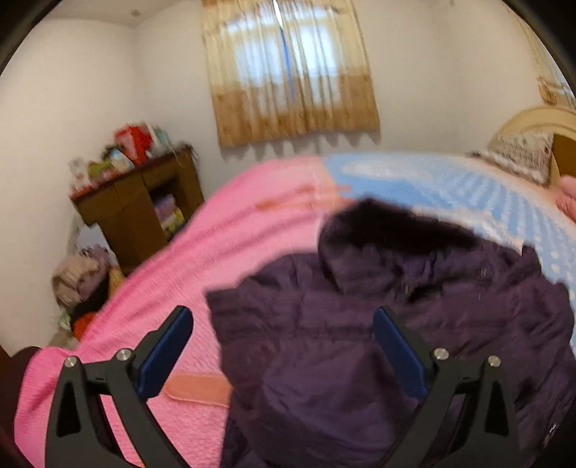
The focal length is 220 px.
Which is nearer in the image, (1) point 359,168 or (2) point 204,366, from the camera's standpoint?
(2) point 204,366

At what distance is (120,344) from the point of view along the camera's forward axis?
0.240 m

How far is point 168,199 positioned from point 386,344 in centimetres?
190.1

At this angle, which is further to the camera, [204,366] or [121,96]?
[121,96]

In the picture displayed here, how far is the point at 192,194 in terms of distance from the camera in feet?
6.180

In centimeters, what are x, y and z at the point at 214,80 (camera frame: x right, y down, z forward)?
(-59.6, -150.0, 149.4)

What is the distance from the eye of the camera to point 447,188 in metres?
0.558

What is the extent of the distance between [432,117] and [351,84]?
0.855 m

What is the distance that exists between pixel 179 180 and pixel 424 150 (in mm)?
2296

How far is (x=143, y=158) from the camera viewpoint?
1512mm

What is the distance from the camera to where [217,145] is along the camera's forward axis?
1.882m

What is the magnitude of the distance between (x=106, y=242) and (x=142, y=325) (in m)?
1.291

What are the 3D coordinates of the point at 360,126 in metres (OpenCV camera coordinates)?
(0.687, -1.050, 1.626)

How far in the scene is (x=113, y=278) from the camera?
1.092 metres

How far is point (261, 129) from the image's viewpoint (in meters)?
1.747

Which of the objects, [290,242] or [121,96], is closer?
[290,242]

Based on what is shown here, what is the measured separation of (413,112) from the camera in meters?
1.490
